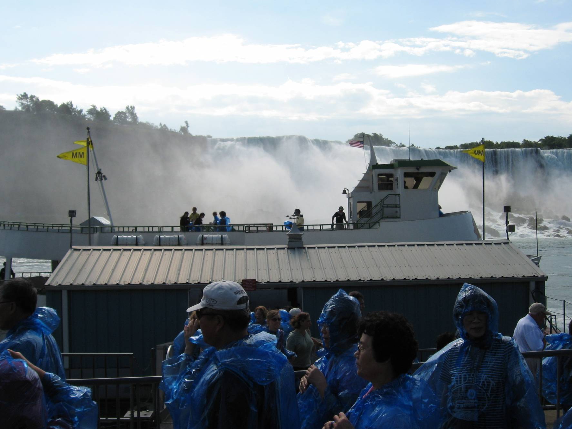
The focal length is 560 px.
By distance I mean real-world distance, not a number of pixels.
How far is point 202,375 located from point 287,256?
10.1m

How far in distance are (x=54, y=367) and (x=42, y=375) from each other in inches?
21.2

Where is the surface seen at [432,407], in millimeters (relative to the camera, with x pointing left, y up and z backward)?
(-831, -1094, -3177)

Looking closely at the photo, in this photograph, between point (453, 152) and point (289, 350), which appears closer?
point (289, 350)

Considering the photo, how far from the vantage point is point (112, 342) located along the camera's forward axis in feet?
39.2

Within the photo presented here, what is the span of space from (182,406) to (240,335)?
0.49 meters

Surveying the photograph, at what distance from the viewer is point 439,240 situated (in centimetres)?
2443

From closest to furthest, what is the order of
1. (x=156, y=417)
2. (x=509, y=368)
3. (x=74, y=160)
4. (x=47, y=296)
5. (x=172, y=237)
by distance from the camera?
1. (x=509, y=368)
2. (x=156, y=417)
3. (x=47, y=296)
4. (x=172, y=237)
5. (x=74, y=160)

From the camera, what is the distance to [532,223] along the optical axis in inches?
2703

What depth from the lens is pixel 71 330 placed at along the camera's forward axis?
11.9 m

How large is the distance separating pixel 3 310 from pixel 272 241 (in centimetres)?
1986

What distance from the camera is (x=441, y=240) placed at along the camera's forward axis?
24710 millimetres

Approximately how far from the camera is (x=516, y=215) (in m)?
71.4

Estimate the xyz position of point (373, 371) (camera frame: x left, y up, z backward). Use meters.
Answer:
(-0.45, -0.80, -2.88)

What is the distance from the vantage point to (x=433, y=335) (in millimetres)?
12131

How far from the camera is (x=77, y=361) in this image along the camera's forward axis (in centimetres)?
1149

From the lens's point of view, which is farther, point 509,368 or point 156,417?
point 156,417

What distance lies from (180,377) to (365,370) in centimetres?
104

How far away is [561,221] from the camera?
6959 cm

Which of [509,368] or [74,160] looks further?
[74,160]

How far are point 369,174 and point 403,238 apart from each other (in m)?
4.37

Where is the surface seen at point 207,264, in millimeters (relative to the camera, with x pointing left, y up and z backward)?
(1750, -1124, -12641)

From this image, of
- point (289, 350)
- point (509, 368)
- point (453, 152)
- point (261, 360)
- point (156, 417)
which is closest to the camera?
point (261, 360)
